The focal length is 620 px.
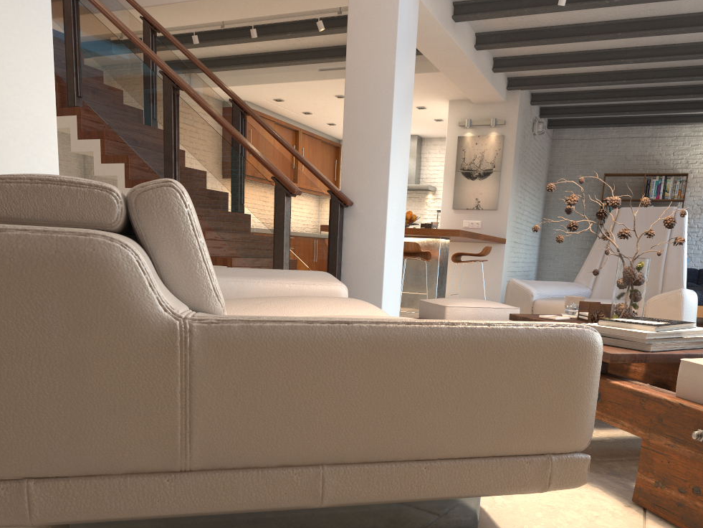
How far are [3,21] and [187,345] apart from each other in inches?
70.8

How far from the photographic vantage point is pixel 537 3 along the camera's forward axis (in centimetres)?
634

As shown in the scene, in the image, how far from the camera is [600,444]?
2154mm

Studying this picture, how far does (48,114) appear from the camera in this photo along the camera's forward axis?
238cm

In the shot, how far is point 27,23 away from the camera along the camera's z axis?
2.32m

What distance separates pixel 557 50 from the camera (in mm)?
7864

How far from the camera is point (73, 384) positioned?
92 cm

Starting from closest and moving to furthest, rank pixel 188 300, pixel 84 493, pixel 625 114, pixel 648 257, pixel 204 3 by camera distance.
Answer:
pixel 84 493, pixel 188 300, pixel 648 257, pixel 204 3, pixel 625 114

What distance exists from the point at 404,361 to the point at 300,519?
484 mm

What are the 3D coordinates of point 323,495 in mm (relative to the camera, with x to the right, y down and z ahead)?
(-48, 392, 1021)

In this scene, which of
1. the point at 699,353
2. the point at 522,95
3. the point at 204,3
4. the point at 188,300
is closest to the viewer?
the point at 188,300

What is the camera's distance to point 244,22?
297 inches

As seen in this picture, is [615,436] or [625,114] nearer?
[615,436]

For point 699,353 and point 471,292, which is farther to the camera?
point 471,292

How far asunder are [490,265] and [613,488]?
25.1 feet

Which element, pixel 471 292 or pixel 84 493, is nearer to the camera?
pixel 84 493

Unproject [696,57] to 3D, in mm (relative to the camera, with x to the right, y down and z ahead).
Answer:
(3784, -2218, 7353)

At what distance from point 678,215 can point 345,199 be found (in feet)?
8.47

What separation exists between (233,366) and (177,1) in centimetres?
631

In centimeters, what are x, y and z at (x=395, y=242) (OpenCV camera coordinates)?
(39, -18, 562)

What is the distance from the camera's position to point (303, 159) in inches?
222

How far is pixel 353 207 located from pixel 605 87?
553cm

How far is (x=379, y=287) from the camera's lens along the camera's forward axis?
17.8 feet
